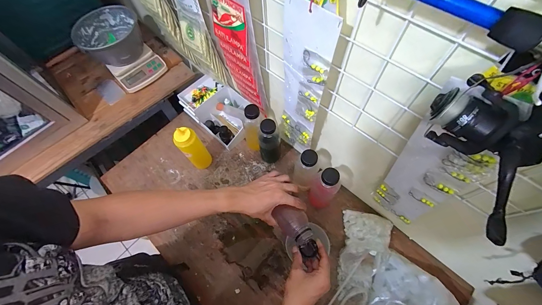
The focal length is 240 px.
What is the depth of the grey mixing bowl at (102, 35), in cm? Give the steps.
Edge pixels: (70, 35), (142, 35)
True size ≈ 23.9 cm
Size in pixels = 142 - 70 = 72 px
Depth = focal length * true size / size in pixels = 240 * 23.9 / 72 = 79.7 cm
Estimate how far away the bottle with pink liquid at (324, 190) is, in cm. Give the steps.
Edge pixels: (336, 169), (311, 205)
True size ≈ 11.6 cm
Size in pixels = sqrt((336 - 311)^2 + (205 - 169)^2) = 44 px
Depth = focal length * true size / size in pixels = 240 * 11.6 / 44 = 63.3 cm
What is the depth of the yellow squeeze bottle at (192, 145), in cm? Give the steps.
Edge pixels: (175, 128), (210, 165)
True size ≈ 14.6 cm
Size in pixels = sqrt((210 - 175)^2 + (165 - 128)^2) = 51 px
Depth = focal length * true size / size in pixels = 240 * 14.6 / 51 = 68.7 cm
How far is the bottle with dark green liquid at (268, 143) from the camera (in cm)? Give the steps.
Edge pixels: (267, 118), (271, 163)
True size ≈ 13.3 cm
Size in pixels = sqrt((271 - 267)^2 + (163 - 118)^2) = 45 px
Depth = focal length * true size / size in pixels = 240 * 13.3 / 45 = 70.9 cm
